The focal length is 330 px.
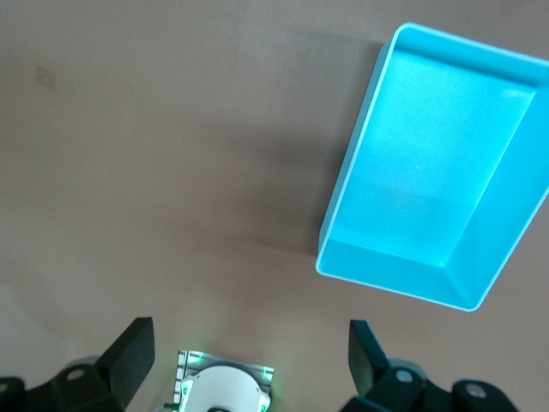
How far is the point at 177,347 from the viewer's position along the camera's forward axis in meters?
0.666

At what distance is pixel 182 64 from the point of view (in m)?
0.469

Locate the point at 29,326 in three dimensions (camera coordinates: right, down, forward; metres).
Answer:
(-0.506, 0.244, 0.674)

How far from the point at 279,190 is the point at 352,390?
45.3cm

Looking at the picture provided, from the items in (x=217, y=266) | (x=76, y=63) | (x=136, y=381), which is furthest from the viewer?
(x=217, y=266)

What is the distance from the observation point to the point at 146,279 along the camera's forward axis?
0.609 metres

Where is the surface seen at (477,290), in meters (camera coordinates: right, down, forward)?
(0.284, 0.118, 0.466)

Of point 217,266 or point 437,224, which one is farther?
point 217,266

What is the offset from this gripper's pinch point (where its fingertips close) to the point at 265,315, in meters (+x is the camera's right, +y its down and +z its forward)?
(-0.010, 0.142, 0.456)

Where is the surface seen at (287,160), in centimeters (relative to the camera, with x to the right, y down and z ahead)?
(1.7, -7.1, 50.9)

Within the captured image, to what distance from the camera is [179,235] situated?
1.871ft

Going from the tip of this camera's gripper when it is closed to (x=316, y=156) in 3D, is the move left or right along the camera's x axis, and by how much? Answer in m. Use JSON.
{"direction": "right", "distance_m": 0.071}

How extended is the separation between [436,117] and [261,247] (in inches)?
13.22

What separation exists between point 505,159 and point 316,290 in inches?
14.13

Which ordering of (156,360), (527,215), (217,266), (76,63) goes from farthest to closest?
(156,360) > (217,266) > (76,63) > (527,215)

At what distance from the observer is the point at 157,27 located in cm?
45.3

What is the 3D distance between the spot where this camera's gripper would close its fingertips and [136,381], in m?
0.056

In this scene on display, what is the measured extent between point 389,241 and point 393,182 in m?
0.102

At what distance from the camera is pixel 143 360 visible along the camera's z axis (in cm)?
13.8

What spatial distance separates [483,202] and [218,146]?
1.352 ft

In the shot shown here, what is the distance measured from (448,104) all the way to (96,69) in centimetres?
50.6

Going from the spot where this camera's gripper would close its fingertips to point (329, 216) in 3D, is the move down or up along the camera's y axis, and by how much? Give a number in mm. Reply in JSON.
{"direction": "up", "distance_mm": 47}

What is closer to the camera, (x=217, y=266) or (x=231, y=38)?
(x=231, y=38)

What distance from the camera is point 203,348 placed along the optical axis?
662 millimetres

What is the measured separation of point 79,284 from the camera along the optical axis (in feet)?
2.052

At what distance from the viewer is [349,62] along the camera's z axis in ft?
1.484

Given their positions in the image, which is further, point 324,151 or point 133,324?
point 324,151
